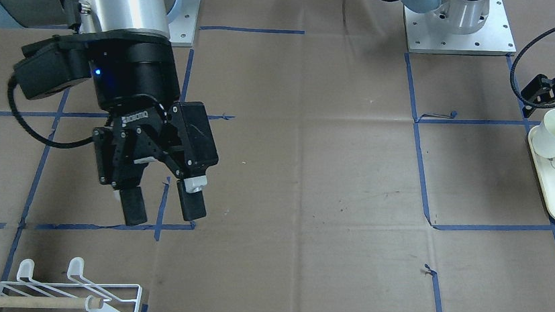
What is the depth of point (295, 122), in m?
0.968
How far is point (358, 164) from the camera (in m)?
0.924
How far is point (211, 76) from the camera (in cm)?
101.7
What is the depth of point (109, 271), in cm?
79.9
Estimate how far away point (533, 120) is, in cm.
99.6
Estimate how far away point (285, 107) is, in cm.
98.8
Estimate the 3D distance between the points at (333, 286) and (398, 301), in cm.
11.4
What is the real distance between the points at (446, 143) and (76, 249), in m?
0.718
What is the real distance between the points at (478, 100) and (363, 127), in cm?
26.6
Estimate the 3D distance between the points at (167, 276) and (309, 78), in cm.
49.7
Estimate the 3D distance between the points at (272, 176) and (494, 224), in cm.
43.1
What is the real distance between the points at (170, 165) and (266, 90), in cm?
60.0
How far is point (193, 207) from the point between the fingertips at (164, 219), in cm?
5.7
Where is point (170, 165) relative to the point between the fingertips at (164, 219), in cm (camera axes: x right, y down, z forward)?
1.8, -5.3, -3.4
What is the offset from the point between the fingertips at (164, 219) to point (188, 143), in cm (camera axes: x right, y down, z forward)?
4.0, -7.3, -5.1
